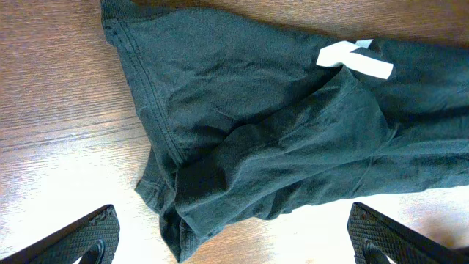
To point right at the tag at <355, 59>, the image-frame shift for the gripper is up.
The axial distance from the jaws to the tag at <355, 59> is 0.148 m.
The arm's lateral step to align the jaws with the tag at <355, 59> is 0.108 m to the right.
